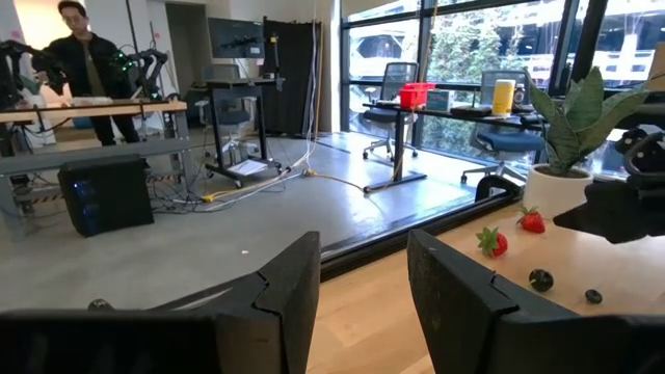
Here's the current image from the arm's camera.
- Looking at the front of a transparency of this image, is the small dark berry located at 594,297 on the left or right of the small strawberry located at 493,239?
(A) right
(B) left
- (A) right
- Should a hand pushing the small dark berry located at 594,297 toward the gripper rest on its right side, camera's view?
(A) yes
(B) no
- (A) yes
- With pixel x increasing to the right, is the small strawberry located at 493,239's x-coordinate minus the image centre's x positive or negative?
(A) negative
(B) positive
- (B) positive
